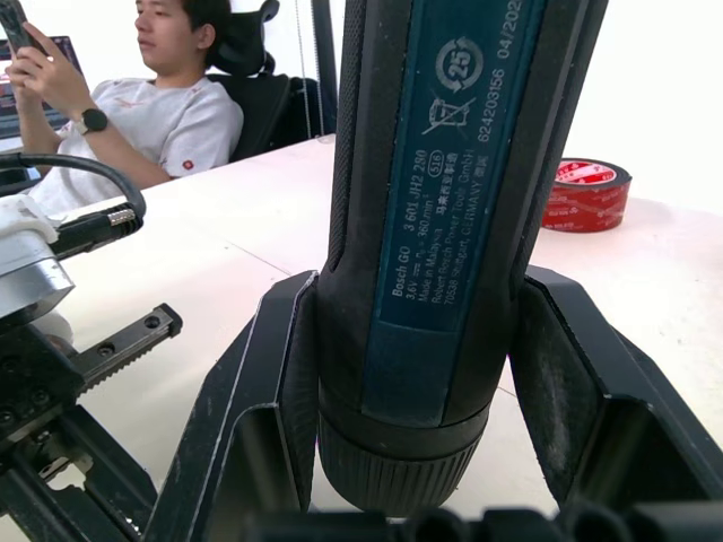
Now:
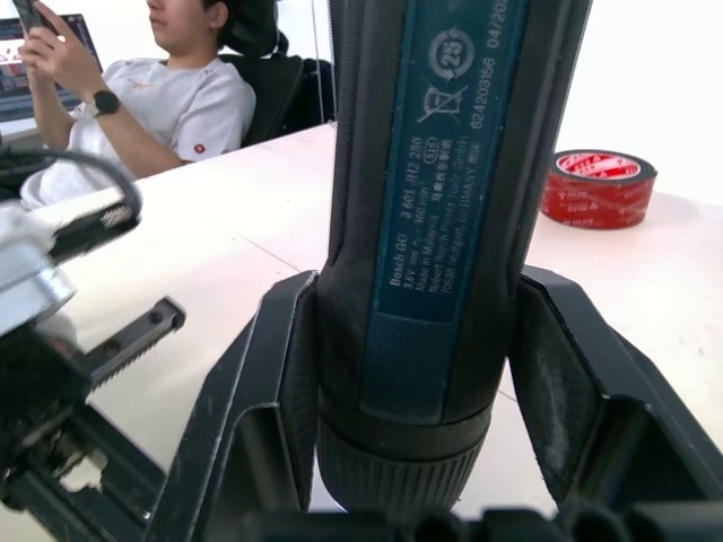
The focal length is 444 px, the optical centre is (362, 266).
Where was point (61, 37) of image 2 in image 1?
[50, 57]
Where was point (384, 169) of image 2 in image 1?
moved
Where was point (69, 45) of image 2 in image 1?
[57, 65]
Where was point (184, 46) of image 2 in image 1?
[172, 66]
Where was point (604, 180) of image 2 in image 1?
[583, 185]
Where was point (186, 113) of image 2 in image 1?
[175, 130]
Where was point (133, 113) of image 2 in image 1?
[122, 131]
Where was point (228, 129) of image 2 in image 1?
[216, 145]
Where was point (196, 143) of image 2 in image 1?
[184, 160]
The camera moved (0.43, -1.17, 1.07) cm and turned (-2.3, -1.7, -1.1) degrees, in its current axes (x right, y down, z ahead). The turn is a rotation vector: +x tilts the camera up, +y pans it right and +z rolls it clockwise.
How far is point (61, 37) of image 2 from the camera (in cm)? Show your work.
In image 1: (50, 57)
Lens distortion: small
With the camera's turn undone = (50, 57) rotated by (2.3, 1.7, 1.1) degrees = (68, 33)
Shift in x = 68 − 61 = 7 px, too small to triangulate
Depth by eye ≈ 81.4 cm
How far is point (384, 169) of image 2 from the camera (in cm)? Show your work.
In image 1: it moved, so can't triangulate
Depth by eye ≈ 6.4 cm
